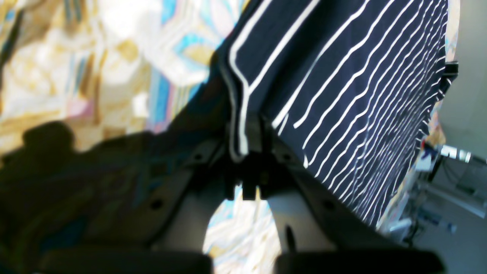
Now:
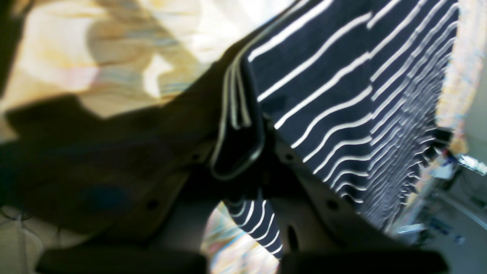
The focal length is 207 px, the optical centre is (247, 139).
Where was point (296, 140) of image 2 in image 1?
hidden
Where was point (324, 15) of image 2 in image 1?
out of view
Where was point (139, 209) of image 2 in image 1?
on the gripper
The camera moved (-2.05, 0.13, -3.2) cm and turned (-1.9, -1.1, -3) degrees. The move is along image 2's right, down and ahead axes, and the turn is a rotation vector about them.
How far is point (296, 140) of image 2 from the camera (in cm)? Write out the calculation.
In image 1: hidden, so can't triangulate
Estimated depth ≈ 16.1 cm
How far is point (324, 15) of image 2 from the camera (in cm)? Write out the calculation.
In image 1: out of view, so can't triangulate
Estimated depth ≈ 12.7 cm
